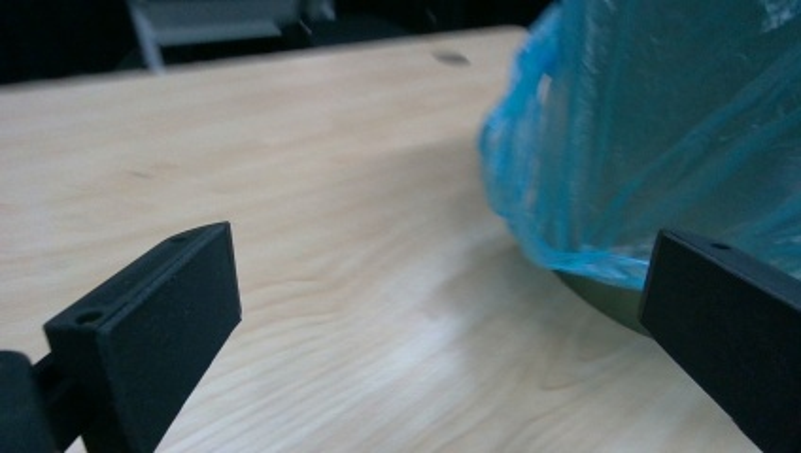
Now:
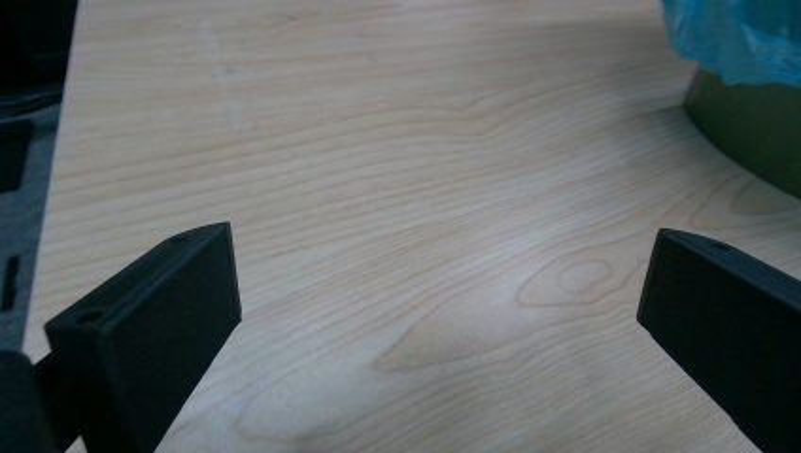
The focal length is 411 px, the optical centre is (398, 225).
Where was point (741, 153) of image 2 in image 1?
[581, 289]
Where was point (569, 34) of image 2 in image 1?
[430, 161]
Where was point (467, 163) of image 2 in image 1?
[325, 352]
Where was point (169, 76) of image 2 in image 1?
out of view
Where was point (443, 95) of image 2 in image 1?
[303, 261]
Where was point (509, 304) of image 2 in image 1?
out of view
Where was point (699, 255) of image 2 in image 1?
on the gripper
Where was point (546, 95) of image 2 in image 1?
[408, 243]
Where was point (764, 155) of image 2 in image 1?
[598, 294]
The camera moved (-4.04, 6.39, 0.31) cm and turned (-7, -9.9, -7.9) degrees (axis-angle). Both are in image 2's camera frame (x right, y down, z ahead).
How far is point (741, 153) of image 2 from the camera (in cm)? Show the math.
Same point in image 1: (581, 289)
Lens distortion: small
Without the rotation = (581, 289) rotated by (7, 9.9, 7.9) degrees = (662, 274)
Shift in y = 274 - 153 = 121 px
Pixels from centre = 274 - 225 = 49 px
Depth = (focal length × move down - pixels from centre × move ahead) / shift = (411 × 6.39 - 49 × 0.31) / 121 = (2626.29 - 15.19) / 121 = 2611.1 / 121 = 21.6 cm
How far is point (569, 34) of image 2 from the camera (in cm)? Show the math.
Same point in image 1: (430, 161)
Lens distortion: small
Without the rotation = (430, 161) rotated by (7, 9.9, 7.9) degrees = (518, 116)
Shift in y = 116 - 34 = 82 px
Pixels from centre = 116 - 225 = -109 px
Depth = (focal length × move down - pixels from centre × move ahead) / shift = (411 × 6.39 - (-109) × 0.31) / 82 = (2626.29 - (-33.79)) / 82 = 2660.08 / 82 = 32.4 cm
